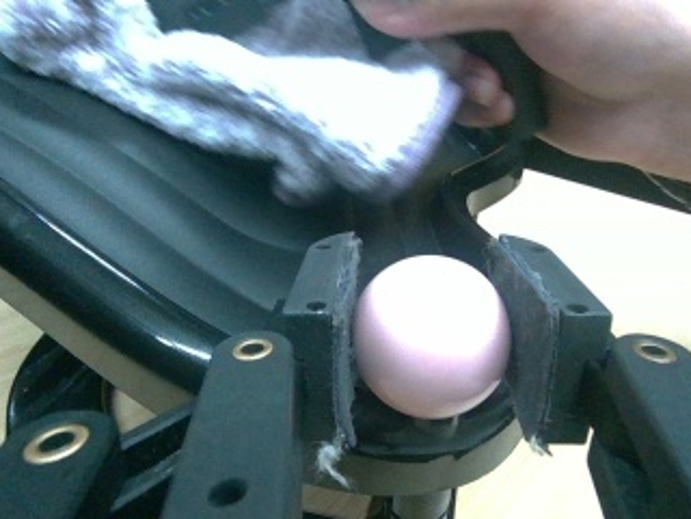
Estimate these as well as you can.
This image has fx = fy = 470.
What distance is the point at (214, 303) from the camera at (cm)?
11 cm.
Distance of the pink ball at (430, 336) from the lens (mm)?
84 mm.
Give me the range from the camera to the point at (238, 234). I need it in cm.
14 cm.
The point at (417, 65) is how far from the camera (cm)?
16 cm.
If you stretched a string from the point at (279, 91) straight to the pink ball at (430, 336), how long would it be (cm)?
10 cm.
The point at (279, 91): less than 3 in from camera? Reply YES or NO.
NO.
